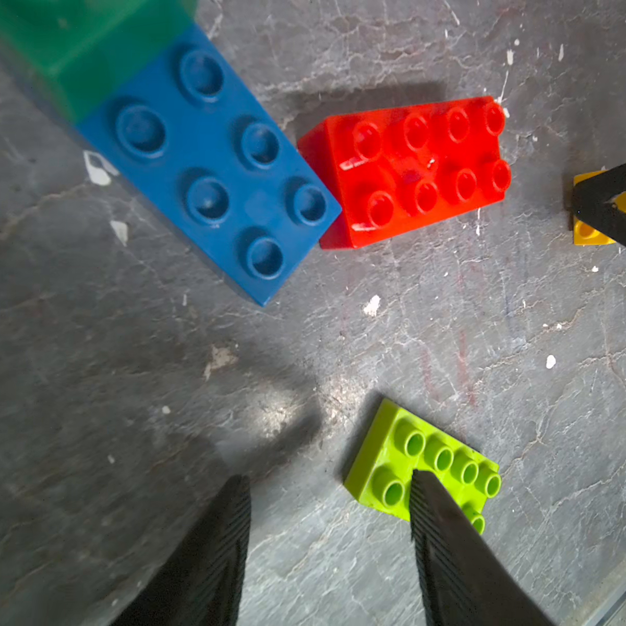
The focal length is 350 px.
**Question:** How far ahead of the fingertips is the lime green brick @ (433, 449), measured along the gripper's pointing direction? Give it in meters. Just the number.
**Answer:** 0.024

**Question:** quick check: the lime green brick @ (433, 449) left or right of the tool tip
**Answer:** right

